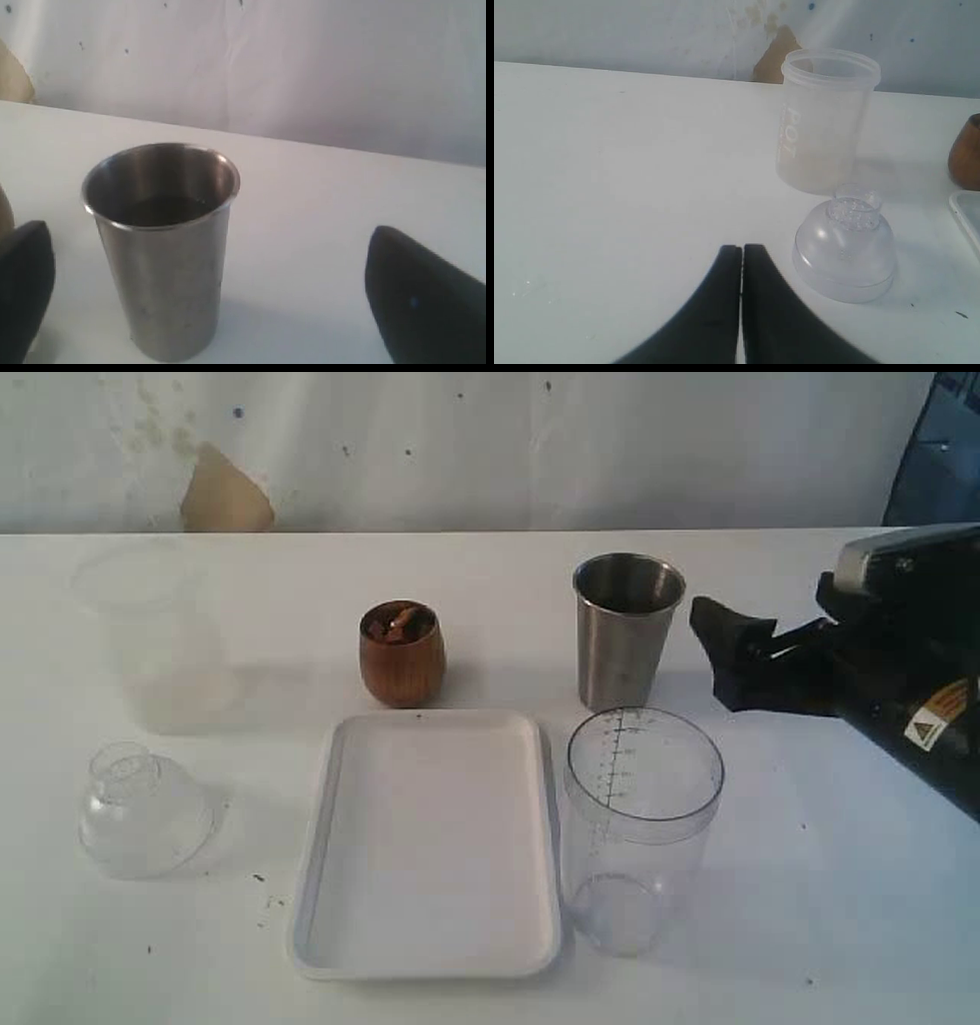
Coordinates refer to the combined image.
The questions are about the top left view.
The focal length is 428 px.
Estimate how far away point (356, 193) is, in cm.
44.6
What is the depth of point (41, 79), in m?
0.748
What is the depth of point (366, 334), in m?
0.291
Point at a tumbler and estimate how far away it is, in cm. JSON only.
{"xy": [162, 250], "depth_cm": 21.6}
